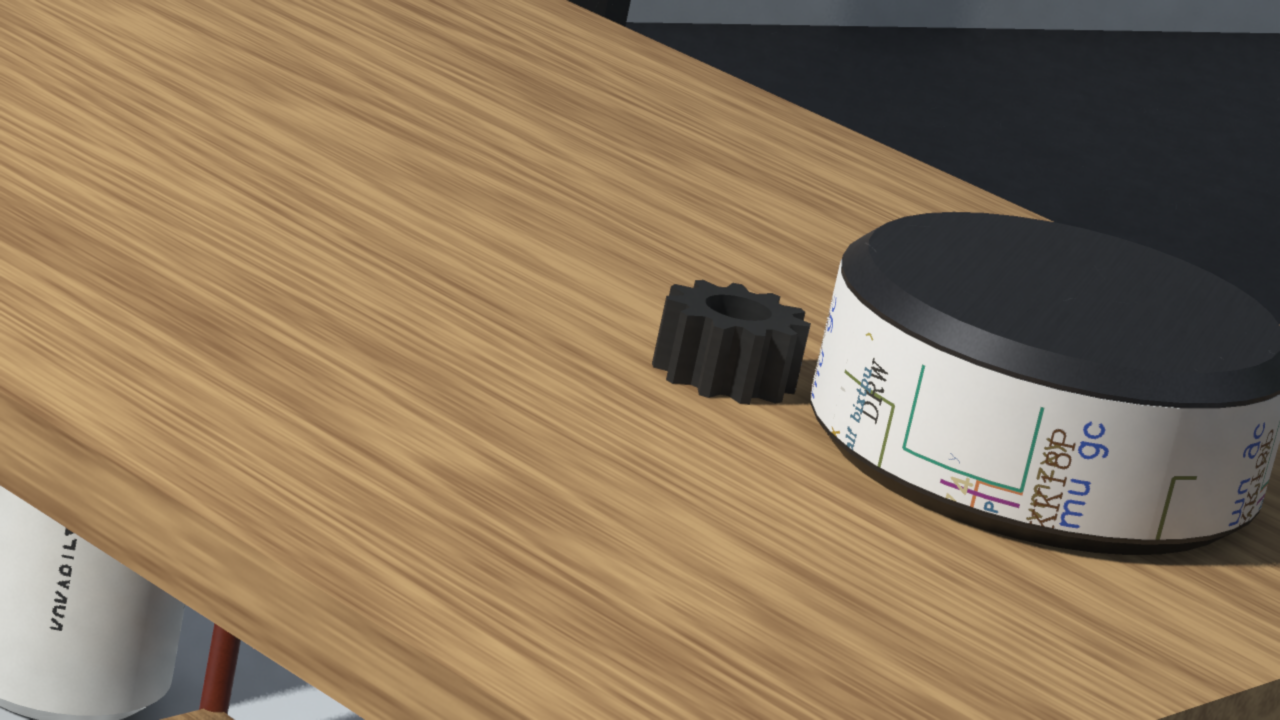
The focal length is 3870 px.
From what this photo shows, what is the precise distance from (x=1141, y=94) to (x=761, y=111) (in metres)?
4.552

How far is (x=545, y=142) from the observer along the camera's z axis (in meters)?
0.839

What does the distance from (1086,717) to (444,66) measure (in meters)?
0.315

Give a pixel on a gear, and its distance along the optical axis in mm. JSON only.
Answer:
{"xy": [731, 342], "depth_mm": 711}

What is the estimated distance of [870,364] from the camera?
68.2 centimetres

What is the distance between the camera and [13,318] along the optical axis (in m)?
0.680

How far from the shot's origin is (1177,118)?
530.5 cm

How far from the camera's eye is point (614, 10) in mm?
3584

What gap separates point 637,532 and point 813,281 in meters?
0.152

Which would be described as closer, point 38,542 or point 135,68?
point 135,68

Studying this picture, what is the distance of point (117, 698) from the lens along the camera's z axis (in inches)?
42.54

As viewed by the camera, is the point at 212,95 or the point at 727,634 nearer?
the point at 727,634

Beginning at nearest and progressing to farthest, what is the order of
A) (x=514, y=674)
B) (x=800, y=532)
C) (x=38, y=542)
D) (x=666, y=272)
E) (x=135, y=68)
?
(x=514, y=674)
(x=800, y=532)
(x=666, y=272)
(x=135, y=68)
(x=38, y=542)

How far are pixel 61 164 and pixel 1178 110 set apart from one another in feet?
15.333

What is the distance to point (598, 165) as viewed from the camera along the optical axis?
83.1 cm

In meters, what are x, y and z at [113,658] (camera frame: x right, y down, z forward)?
(-0.146, 0.083, 1.074)

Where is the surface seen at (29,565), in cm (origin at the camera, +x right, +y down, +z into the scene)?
(-16.8, 5.6, 106.2)

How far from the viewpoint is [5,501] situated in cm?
106.2
